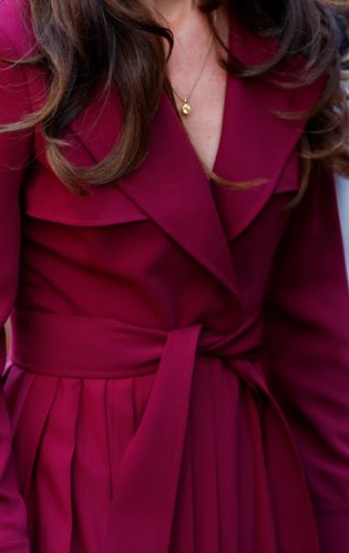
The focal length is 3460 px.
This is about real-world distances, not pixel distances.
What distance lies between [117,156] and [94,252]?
0.15m

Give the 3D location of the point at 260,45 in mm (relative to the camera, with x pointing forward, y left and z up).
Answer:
(4995, -125, 333)

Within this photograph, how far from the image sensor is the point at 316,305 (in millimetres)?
5195

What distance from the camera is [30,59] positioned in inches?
177

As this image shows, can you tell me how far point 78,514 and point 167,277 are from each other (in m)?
0.34

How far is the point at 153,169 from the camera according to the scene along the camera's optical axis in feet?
15.2

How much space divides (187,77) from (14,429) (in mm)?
565

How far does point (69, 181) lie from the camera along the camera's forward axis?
4.49 metres

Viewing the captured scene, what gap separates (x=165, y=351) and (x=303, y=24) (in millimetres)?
633

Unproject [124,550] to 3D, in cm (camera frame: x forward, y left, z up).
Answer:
(461, 7, -36)

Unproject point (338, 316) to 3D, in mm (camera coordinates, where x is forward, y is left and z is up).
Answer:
(5235, -248, -60)

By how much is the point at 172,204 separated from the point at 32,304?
272 mm

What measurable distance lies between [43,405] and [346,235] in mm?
3907

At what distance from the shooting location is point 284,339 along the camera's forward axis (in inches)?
206

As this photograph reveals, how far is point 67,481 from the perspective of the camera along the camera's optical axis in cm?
463

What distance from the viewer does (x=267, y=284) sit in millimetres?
5178

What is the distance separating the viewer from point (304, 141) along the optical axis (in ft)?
16.5

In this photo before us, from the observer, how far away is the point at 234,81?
4.92m
